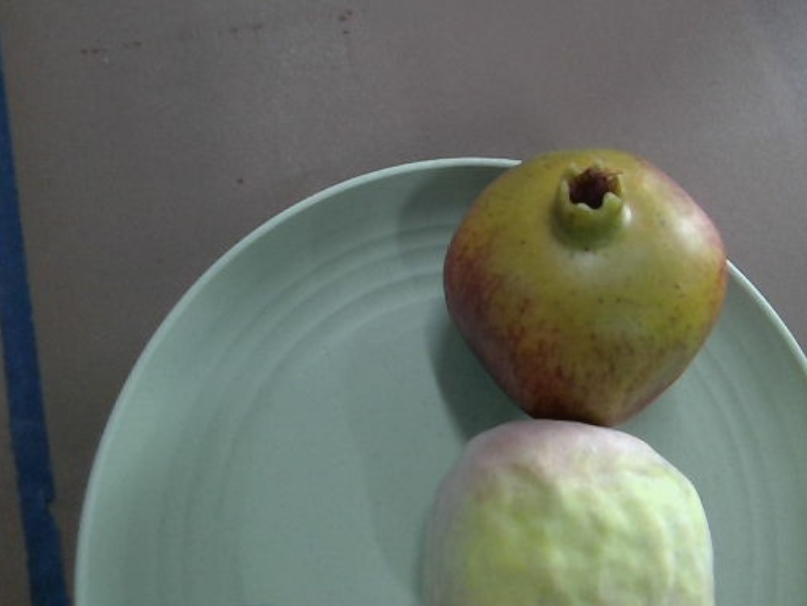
Checking the fruit @ 585,264 against the plate, the one with less depth is the fruit.
The distance from the fruit @ 585,264 to the plate @ 297,410 is 10.5 cm.
Width-wise, the fruit @ 585,264 comes in at 7.0 cm.
